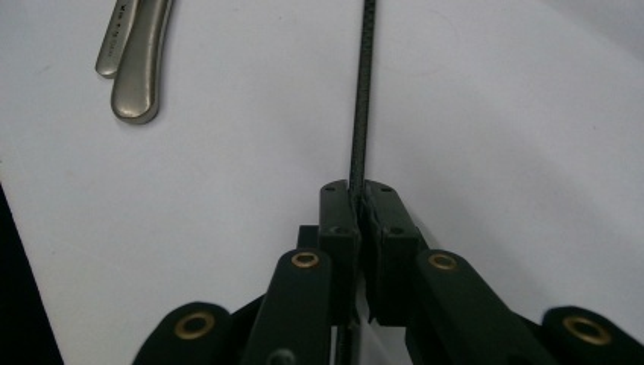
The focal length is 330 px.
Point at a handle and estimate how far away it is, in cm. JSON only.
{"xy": [135, 92], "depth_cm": 13.4}
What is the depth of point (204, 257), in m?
0.11
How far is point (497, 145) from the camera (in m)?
0.12
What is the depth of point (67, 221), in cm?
11.8
